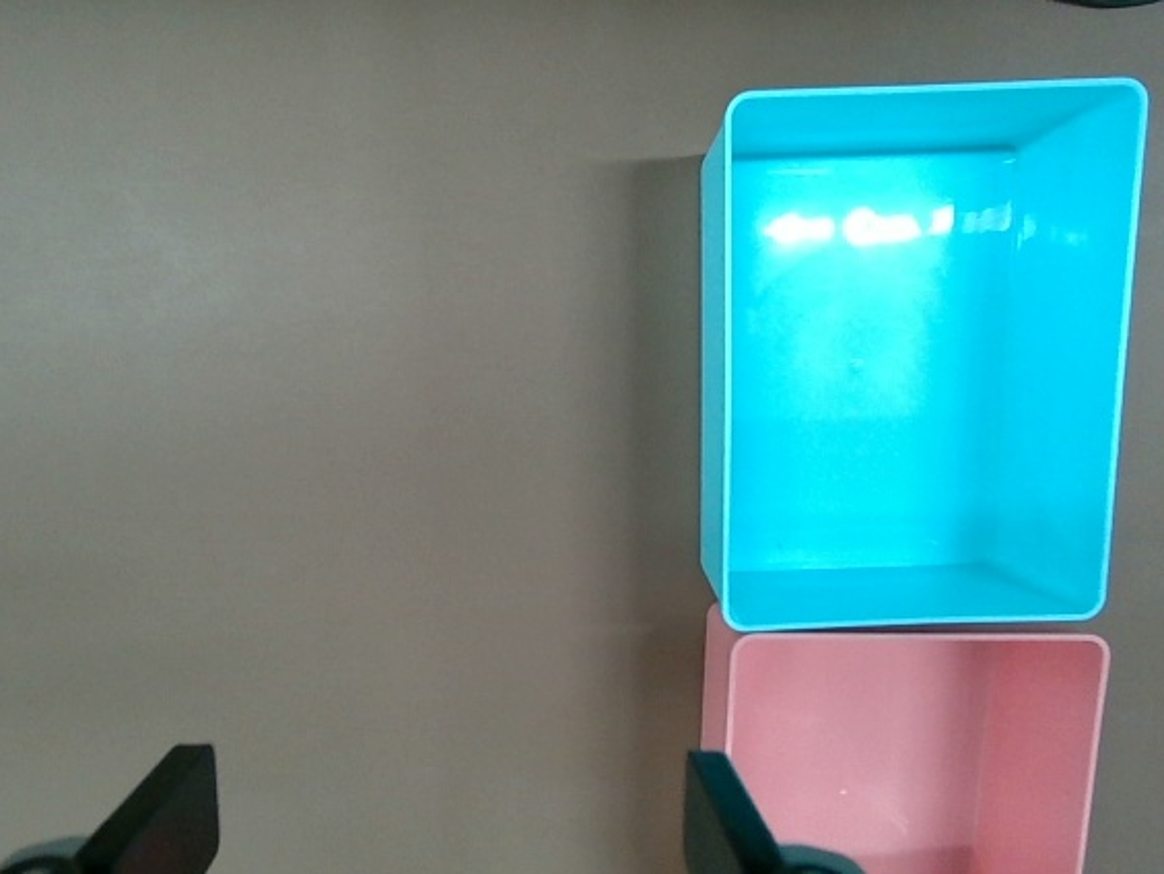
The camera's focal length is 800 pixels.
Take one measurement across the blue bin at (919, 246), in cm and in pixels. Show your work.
True span ≈ 31.6 cm
Opposite edges: (925, 87), (925, 621)
Apparent span = 621 − 87 = 534 px
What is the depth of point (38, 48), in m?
0.54
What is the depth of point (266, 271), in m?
0.56
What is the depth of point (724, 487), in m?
0.49
